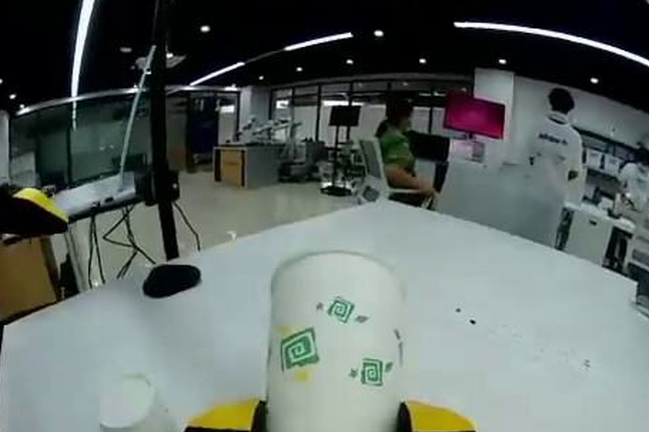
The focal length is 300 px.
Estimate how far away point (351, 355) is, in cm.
9.9
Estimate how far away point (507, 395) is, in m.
0.269
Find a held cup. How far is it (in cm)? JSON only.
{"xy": [331, 347], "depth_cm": 10.0}
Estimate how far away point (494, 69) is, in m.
3.619
